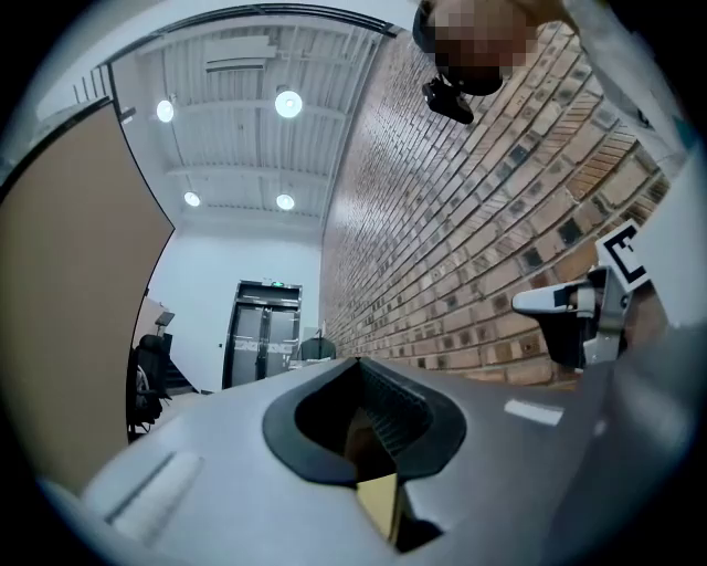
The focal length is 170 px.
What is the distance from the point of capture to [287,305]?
4430 mm

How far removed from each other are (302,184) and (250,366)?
207.63 inches

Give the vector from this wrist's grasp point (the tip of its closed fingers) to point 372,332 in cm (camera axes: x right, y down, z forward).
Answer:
(11.6, 29.7, 98.2)

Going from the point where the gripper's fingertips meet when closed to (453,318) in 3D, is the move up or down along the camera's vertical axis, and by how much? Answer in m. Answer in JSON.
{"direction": "down", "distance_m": 0.074}

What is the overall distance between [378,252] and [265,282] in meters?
4.242

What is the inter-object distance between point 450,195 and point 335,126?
4.372 meters

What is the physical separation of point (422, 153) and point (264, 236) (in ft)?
17.816

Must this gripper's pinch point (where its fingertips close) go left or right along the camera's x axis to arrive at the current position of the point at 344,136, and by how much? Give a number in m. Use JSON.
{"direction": "left", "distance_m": 0.245}

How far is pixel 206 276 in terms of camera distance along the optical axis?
3.784 meters

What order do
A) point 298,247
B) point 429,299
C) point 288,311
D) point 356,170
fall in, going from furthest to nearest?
point 298,247
point 288,311
point 356,170
point 429,299

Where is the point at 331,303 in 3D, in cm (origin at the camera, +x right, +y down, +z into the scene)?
(-37.2, 38.1, 271.7)

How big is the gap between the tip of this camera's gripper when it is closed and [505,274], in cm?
44.9

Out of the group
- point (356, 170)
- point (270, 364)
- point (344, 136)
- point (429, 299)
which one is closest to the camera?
point (429, 299)

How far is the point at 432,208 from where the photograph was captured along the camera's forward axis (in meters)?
0.630

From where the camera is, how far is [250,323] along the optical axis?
389.8 centimetres

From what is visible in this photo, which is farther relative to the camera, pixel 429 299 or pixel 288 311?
pixel 288 311

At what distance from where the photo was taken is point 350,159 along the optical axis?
2498 mm

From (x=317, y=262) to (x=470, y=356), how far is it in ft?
16.804

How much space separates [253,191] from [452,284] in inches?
235.17

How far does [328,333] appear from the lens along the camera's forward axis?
2.780m

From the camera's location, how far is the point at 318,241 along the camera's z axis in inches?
220.02

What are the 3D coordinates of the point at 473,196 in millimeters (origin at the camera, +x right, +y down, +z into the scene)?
(384, -272, 438)

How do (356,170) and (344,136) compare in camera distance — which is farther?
(344,136)

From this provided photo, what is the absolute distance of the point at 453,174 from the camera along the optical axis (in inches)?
20.09

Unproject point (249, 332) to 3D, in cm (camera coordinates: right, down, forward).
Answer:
(-272.9, 134.5, 380.1)

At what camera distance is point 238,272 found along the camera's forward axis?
13.793 feet

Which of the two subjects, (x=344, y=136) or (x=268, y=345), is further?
(x=268, y=345)
